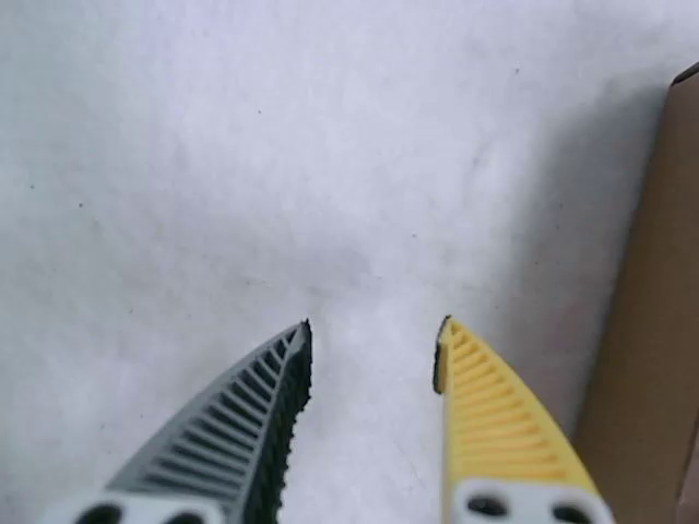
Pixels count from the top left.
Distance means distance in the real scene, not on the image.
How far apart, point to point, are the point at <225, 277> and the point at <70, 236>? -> roughly 5.0 centimeters
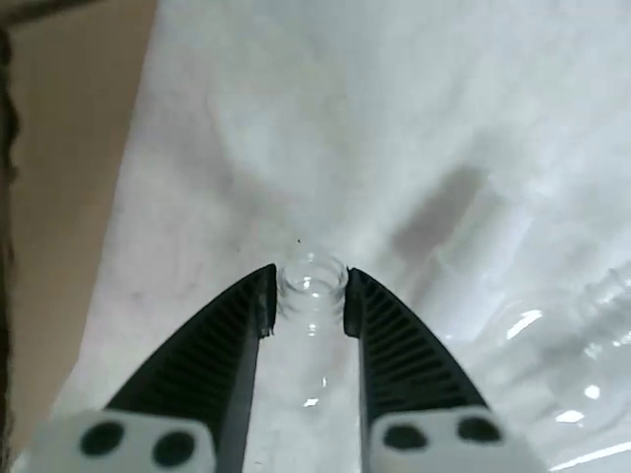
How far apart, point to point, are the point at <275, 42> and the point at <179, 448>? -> roughly 9.3 centimeters
